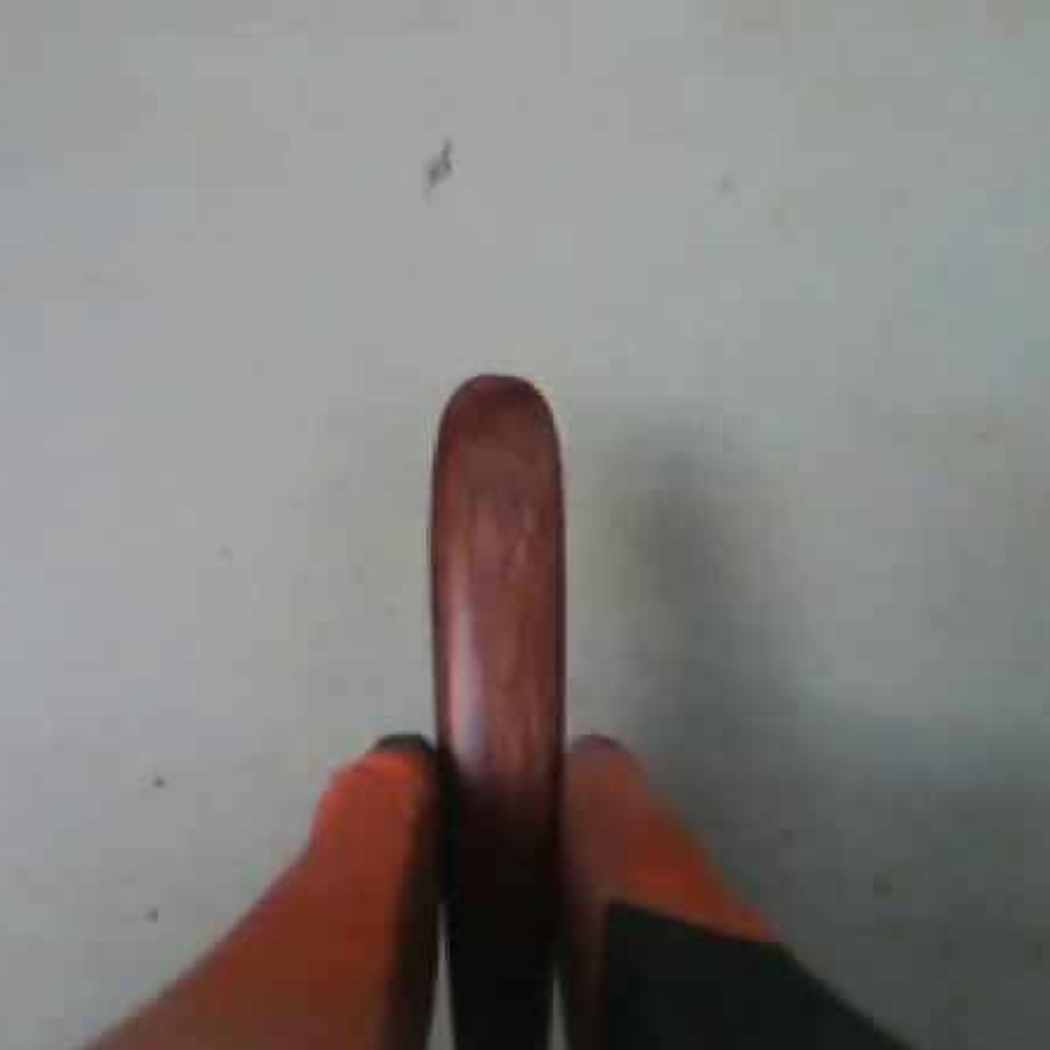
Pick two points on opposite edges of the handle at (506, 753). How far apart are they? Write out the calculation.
True span ≈ 1.0 cm
Edges: (448, 753), (559, 753)
Span in the image = 559 - 448 = 111 px
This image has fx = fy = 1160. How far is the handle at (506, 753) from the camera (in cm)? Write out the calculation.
Depth = focal length * true span / span in the image = 1160 * 1.0 / 111 = 10.5 cm
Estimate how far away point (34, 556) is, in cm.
15.8
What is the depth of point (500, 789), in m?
0.10
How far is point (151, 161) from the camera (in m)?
0.16
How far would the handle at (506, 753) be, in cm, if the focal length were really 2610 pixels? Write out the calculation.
Depth = focal length * true span / span in the image = 2610 * 1.0 / 111 = 23.5 cm
